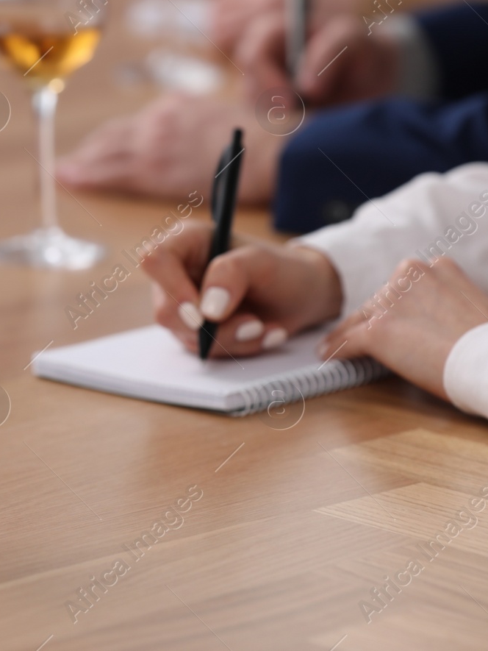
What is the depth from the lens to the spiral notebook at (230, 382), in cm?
182.6
